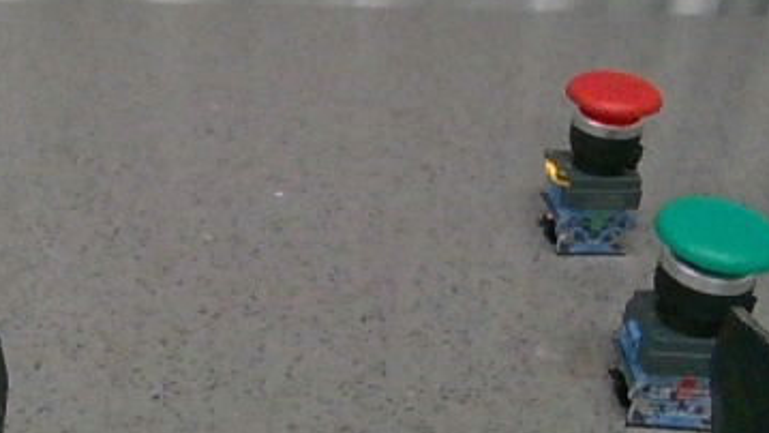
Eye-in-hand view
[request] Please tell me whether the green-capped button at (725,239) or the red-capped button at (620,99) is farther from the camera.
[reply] the red-capped button
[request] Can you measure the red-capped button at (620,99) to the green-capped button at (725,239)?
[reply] 9.9 centimetres
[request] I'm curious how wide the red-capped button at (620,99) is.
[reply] 3.6 centimetres
